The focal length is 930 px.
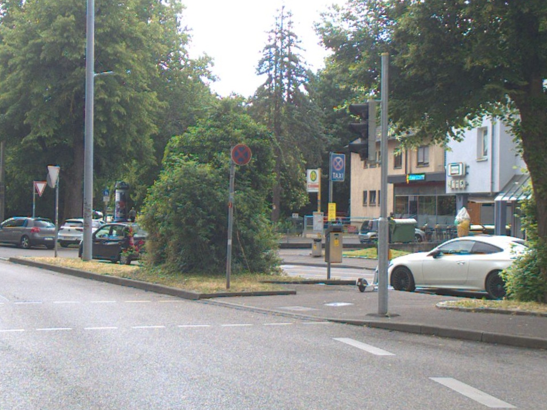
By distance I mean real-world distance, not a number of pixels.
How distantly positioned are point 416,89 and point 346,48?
151 centimetres

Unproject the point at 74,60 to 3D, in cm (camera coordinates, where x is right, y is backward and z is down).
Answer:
(-1071, -4954, -737)

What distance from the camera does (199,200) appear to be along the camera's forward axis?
22230 millimetres

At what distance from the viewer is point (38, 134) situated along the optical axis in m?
50.1

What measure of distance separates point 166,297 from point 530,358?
948 cm

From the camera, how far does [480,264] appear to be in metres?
22.3

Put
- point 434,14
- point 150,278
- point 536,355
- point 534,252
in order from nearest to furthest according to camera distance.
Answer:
point 536,355, point 434,14, point 534,252, point 150,278

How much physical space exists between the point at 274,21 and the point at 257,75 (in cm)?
357

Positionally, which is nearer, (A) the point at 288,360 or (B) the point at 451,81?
(A) the point at 288,360

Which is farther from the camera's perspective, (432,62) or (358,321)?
(432,62)

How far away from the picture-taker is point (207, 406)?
7639 mm

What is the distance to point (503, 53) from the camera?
15933 mm

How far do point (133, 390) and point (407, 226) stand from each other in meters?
44.0

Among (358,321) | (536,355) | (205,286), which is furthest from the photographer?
(205,286)

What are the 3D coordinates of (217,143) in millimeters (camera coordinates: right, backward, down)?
(-1401, -23236, -1468)

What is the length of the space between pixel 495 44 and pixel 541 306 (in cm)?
459

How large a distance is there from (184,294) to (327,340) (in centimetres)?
706

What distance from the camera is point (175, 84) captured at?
66.2m

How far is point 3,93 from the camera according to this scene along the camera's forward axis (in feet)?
181

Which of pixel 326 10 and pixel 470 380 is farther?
pixel 326 10

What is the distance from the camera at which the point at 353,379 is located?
9.24 m

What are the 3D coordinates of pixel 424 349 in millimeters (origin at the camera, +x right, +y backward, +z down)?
(1856, -11617, 1687)

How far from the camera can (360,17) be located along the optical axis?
17704 millimetres
